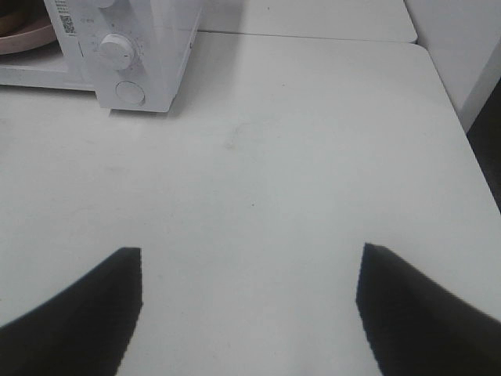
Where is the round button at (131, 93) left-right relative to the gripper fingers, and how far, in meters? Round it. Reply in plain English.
To be in line with the round button at (131, 93), the fingertips should slide 0.14 m to the left.
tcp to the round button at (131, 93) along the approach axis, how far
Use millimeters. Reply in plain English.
The gripper's remaining advance to be level with the round button at (131, 93) is 407 mm.
